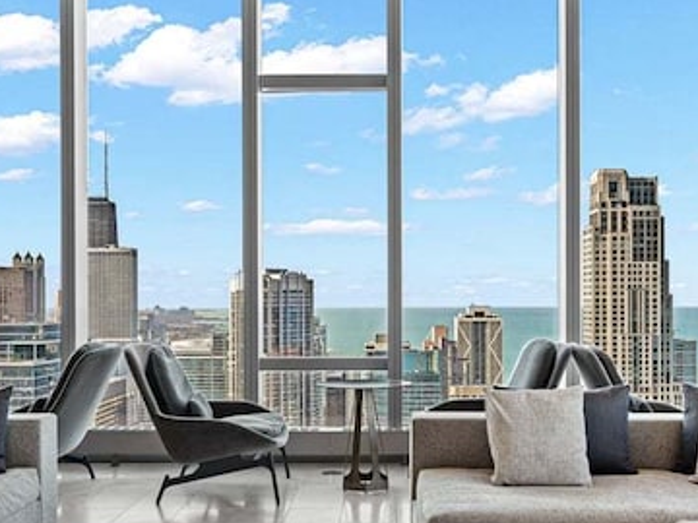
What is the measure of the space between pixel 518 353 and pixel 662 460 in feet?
8.13

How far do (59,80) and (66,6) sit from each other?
47 centimetres

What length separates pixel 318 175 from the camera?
6.72 meters

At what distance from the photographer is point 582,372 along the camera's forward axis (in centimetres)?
517

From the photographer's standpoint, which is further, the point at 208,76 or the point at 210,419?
the point at 208,76

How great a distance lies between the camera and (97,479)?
605 centimetres

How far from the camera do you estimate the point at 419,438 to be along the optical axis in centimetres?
423

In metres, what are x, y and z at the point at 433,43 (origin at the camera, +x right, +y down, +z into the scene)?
(0.55, -1.41, 6.71)

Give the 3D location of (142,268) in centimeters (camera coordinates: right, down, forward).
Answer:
(-135, 5, 680)

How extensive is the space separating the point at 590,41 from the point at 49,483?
426cm

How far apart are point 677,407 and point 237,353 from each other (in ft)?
8.98

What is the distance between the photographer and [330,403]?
665 centimetres

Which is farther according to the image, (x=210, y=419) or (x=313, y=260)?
(x=313, y=260)

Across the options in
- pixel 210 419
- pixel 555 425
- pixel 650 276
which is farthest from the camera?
pixel 650 276

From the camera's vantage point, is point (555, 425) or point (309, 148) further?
point (309, 148)

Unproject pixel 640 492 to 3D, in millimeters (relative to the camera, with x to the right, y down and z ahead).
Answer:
(1042, 827, 3653)

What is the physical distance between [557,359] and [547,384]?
144 millimetres

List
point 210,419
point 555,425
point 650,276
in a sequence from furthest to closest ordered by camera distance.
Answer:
point 650,276
point 210,419
point 555,425

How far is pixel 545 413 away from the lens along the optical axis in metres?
3.97

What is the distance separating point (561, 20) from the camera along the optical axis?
6586 mm

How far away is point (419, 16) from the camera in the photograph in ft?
21.9

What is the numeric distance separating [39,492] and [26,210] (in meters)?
2.90

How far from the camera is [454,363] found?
6.68 metres
